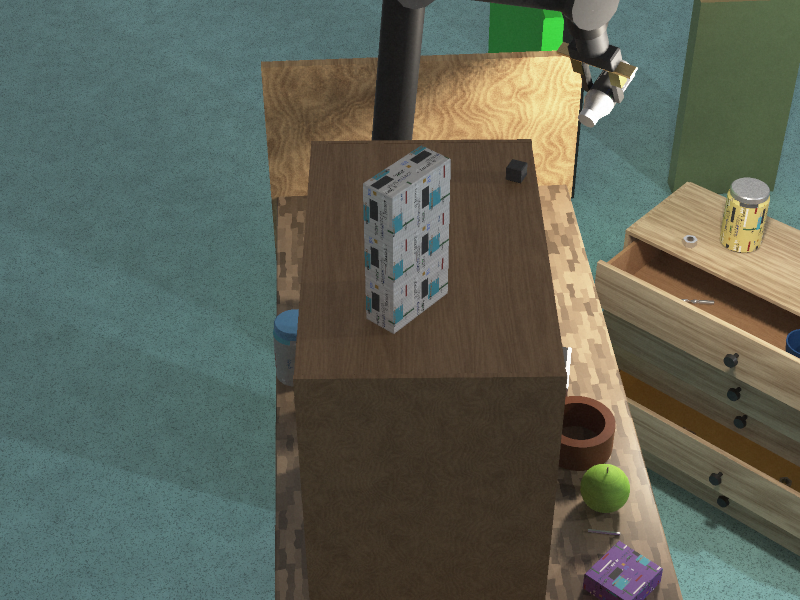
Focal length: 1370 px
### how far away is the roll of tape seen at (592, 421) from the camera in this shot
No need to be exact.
201 cm

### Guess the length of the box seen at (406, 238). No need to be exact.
18 cm

